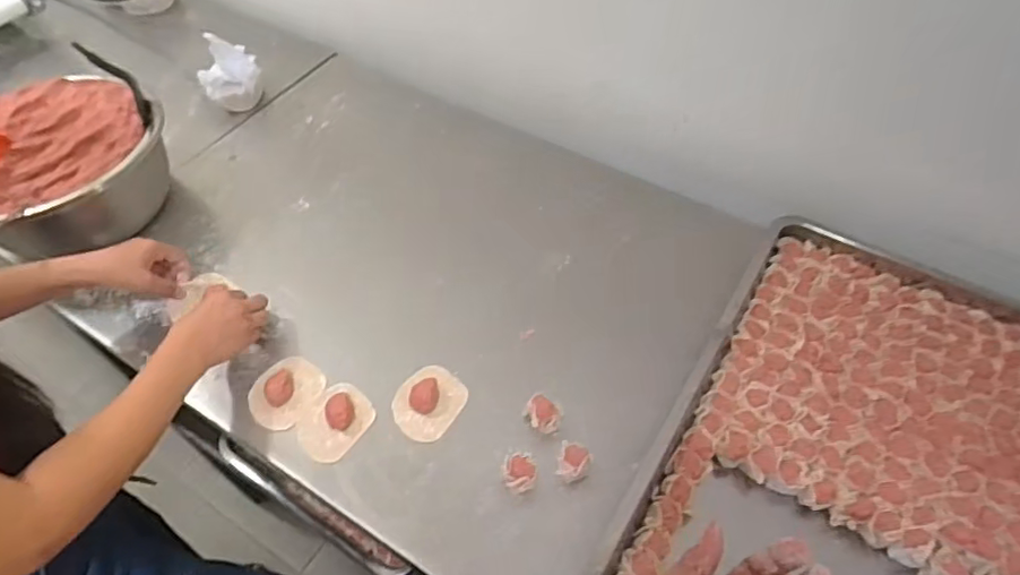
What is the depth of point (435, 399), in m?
0.706
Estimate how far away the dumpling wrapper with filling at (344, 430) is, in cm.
70.3
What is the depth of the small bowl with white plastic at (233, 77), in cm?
103.1
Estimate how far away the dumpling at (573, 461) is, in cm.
65.8
